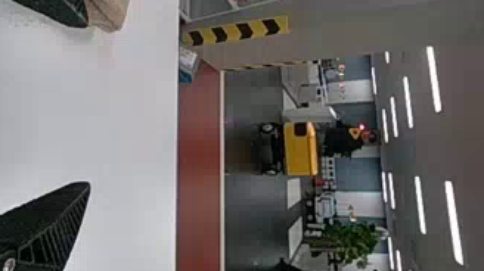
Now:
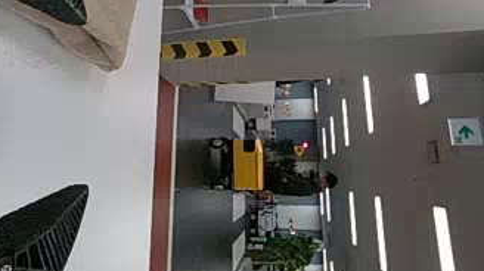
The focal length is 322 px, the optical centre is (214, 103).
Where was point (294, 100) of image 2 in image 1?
[349, 82]
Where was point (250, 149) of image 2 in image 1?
[301, 133]
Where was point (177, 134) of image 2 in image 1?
[225, 121]
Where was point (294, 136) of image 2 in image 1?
[351, 119]
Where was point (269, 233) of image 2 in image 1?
[327, 220]
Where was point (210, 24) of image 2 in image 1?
[250, 3]
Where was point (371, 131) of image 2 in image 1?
[438, 110]
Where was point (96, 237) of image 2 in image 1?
[109, 204]
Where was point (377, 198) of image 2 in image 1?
[447, 183]
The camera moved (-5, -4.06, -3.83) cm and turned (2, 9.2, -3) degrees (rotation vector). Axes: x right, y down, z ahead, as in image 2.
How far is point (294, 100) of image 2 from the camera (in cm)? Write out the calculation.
Match in image 1: (349, 82)
Lens distortion: small
Without the rotation = (349, 82) rotated by (-2, -9.2, 3) degrees = (292, 99)
Parallax in x = 292 - 294 = -2 px, too small to triangulate
Depth: about 1140.6 cm
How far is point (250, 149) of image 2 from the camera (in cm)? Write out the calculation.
Match in image 1: (301, 133)
Lens distortion: small
Without the rotation = (301, 133) rotated by (-2, -9.2, 3) degrees = (246, 146)
Parallax in x = 246 - 250 = -4 px, too small to triangulate
Depth: about 454.5 cm
